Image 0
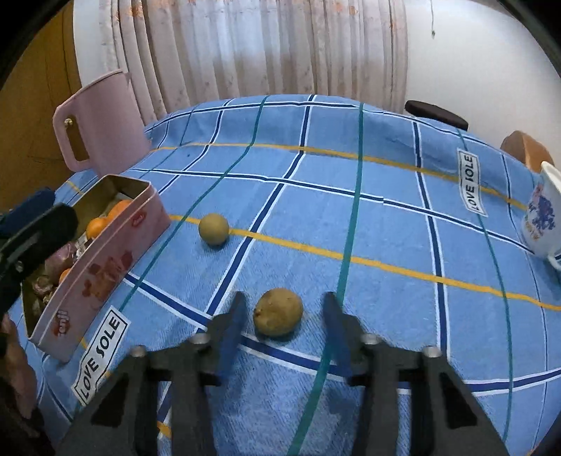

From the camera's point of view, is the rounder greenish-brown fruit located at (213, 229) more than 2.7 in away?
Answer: Yes.
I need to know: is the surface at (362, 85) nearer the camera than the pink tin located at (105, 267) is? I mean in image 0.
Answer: No.
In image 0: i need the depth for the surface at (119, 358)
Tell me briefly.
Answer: That's 4.1 in.
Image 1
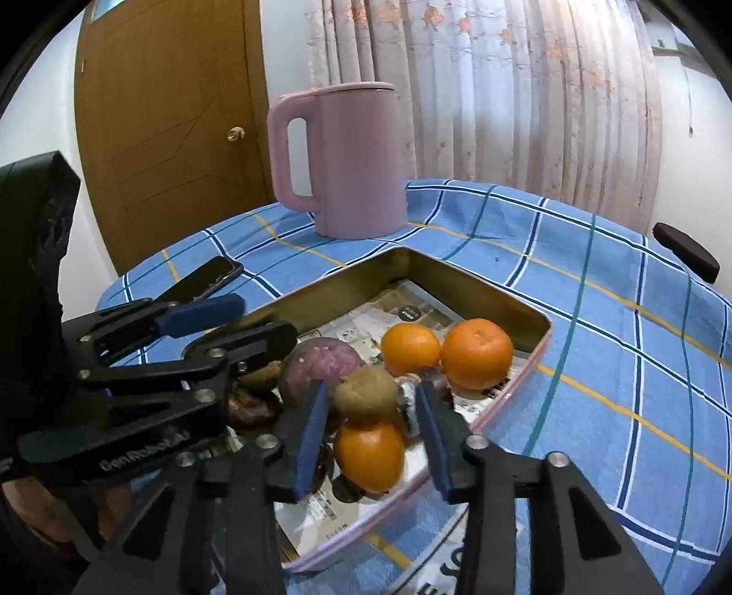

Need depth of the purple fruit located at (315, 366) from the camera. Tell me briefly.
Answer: 5.4 in, roughly.
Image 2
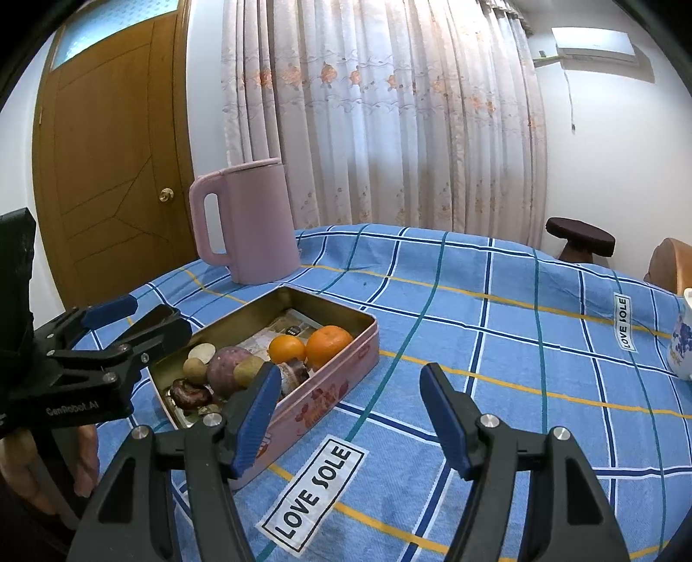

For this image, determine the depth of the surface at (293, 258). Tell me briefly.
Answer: 19.1 in, roughly.
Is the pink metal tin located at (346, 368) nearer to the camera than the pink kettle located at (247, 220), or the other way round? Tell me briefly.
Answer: That would be the pink metal tin.
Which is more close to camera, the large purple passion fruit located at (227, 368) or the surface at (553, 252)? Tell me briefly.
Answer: The large purple passion fruit located at (227, 368).
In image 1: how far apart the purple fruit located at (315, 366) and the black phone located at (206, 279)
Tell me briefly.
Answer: 10.1 in or so.
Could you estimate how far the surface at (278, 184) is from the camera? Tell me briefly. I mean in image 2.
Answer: 16.3 in or so.
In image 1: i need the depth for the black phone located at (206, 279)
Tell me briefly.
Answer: It's about 12.1 in away.
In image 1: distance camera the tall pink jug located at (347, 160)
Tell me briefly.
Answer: The camera is 12.3 in from the tall pink jug located at (347, 160).
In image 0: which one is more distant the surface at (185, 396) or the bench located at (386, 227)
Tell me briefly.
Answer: The bench located at (386, 227), I'd say.
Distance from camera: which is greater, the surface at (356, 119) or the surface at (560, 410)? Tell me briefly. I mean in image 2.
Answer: The surface at (356, 119) is the farther one.
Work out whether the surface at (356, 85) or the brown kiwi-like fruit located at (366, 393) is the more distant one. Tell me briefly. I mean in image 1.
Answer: The surface at (356, 85) is more distant.
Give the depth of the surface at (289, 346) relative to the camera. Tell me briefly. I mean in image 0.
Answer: I'd estimate 4.5 in.
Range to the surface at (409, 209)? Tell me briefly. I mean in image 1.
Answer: Maybe 16.9 in.
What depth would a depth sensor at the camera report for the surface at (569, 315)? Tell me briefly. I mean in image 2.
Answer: Depth: 10.8 in.
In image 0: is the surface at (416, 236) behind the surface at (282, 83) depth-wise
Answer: No.
